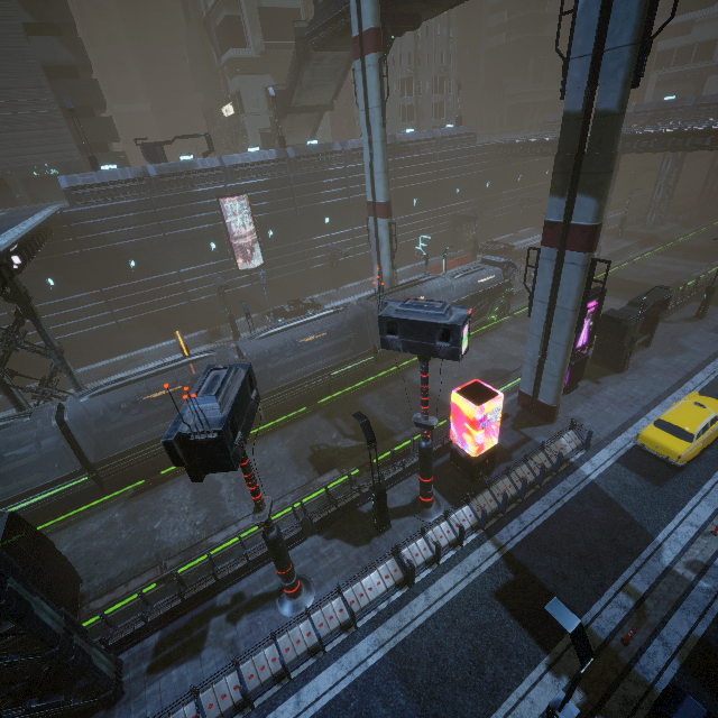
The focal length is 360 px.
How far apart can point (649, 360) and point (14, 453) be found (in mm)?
35017

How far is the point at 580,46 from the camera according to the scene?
12242mm

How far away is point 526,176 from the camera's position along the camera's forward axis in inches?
1964

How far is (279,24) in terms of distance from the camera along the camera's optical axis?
4219 centimetres

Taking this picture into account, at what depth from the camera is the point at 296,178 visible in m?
33.7

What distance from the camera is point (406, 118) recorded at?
5203 cm

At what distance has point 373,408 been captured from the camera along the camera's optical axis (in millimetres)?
23562

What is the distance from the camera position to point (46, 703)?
32.2 feet

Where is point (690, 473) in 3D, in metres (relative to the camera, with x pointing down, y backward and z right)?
(5.04, -15.73, 14.53)

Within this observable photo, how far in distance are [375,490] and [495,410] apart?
8681mm

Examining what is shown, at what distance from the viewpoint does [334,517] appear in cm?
1548

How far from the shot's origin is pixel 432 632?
11789 mm

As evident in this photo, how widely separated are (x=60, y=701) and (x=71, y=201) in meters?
29.7

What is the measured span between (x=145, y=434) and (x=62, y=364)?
5.63m

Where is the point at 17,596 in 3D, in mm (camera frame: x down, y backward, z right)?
(5633, -8523, -8111)

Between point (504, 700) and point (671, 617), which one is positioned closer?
point (504, 700)

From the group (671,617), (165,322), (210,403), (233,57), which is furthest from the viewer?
(233,57)

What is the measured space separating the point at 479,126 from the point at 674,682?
83875 mm

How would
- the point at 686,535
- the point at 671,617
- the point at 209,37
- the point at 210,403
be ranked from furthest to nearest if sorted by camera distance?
the point at 209,37, the point at 686,535, the point at 671,617, the point at 210,403

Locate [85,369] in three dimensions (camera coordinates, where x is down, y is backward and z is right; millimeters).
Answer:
(900, -30328, -23078)

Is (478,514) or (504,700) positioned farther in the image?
(478,514)

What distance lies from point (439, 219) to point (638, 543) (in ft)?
129

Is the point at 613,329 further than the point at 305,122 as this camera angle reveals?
No
